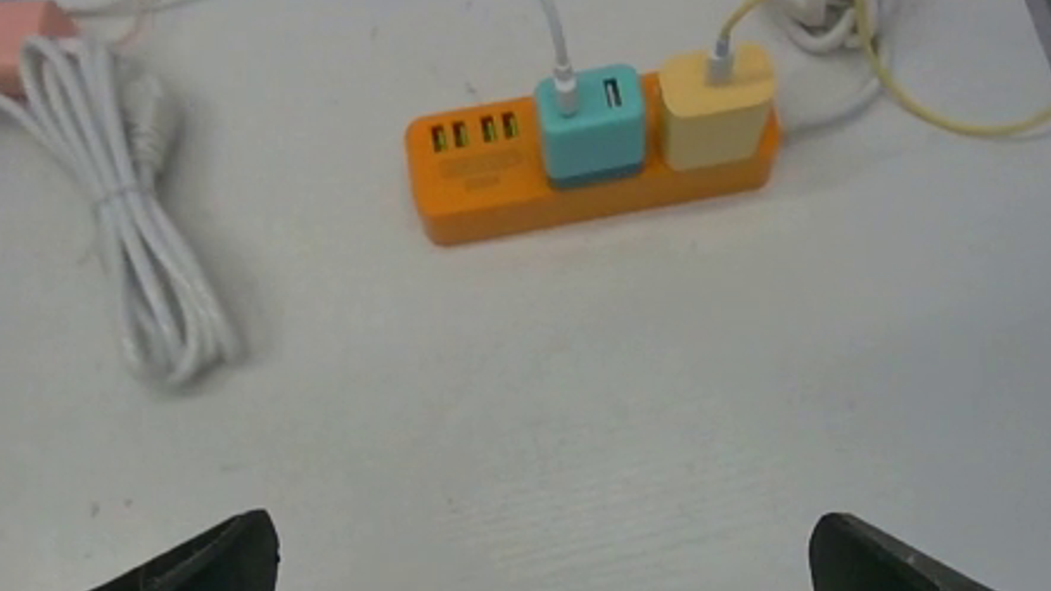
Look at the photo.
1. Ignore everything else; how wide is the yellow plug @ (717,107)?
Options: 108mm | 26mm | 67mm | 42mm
42mm
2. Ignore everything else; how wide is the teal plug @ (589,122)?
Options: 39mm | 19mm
39mm
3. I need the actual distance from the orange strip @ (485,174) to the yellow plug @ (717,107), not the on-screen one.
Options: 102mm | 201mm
102mm
